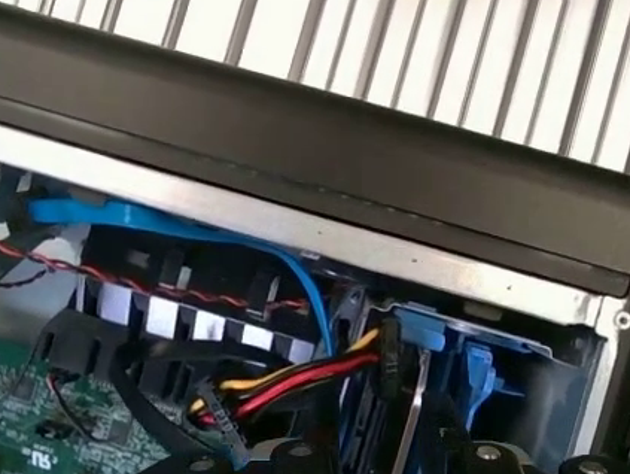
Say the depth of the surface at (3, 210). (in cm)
19.7 cm
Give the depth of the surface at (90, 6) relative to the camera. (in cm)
36.2 cm
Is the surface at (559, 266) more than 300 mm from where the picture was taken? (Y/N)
N
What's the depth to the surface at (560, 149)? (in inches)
13.4 in
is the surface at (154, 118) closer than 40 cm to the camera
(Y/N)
Y
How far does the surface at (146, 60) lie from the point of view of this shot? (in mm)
179 mm
